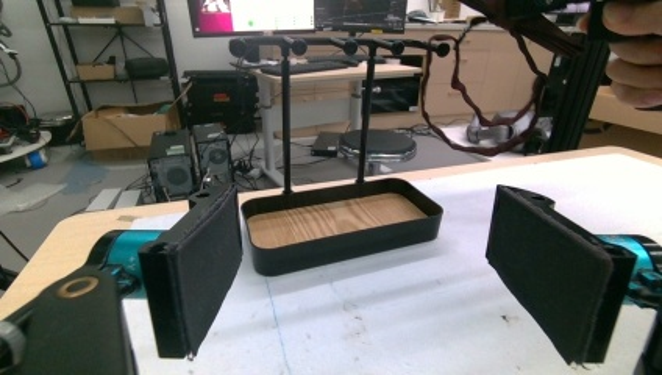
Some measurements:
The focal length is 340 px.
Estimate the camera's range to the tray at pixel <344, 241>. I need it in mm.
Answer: 323
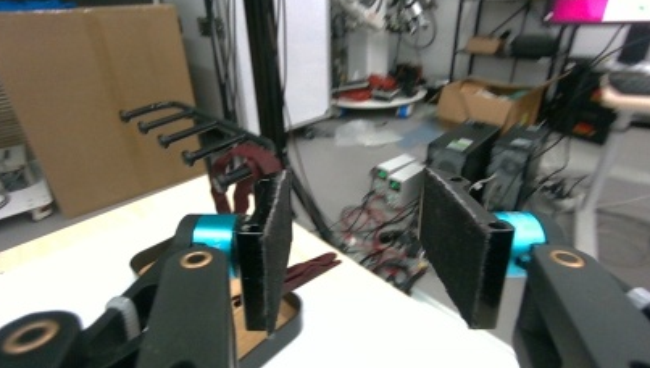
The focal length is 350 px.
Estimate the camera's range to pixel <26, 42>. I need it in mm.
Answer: 1335
